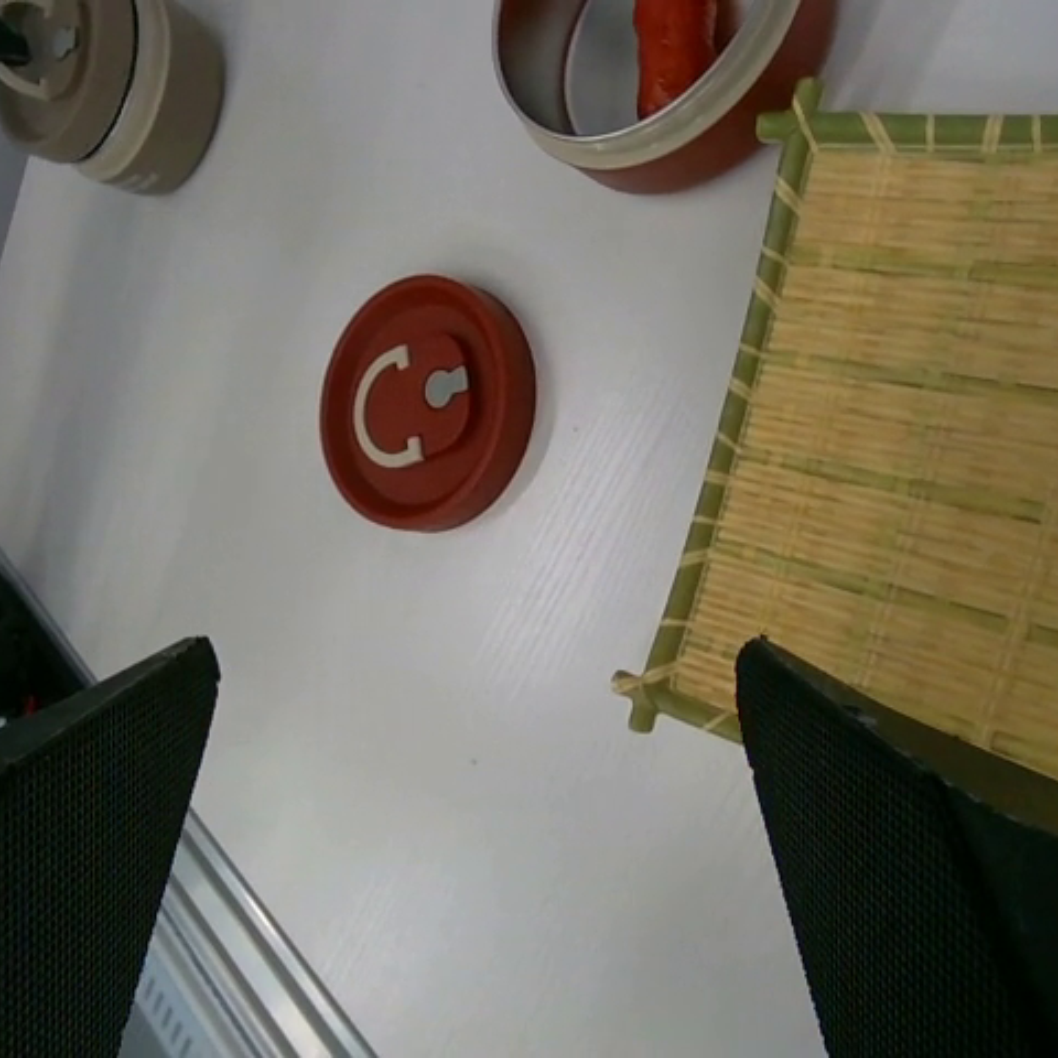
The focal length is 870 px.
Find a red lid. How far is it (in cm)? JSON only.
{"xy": [430, 380], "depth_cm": 38.4}
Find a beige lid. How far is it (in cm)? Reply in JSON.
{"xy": [58, 104], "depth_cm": 48.6}
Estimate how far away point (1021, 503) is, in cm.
25.5
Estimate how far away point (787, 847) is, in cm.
12.7
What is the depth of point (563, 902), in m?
0.350
